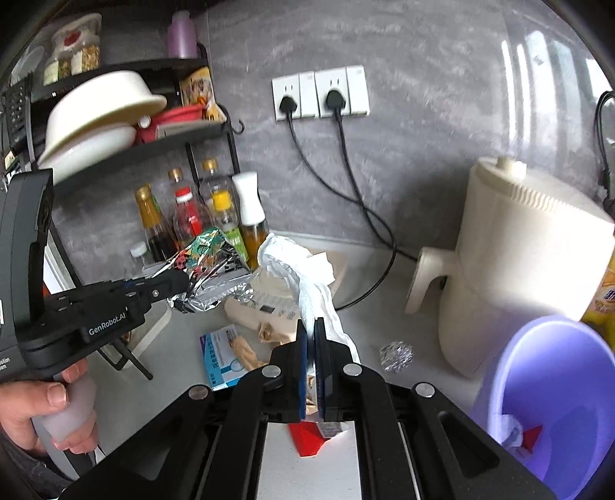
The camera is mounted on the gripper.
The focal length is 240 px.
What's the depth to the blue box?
12.2 inches
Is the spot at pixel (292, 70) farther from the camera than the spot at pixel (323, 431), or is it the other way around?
the spot at pixel (292, 70)
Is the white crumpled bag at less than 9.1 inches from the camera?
yes
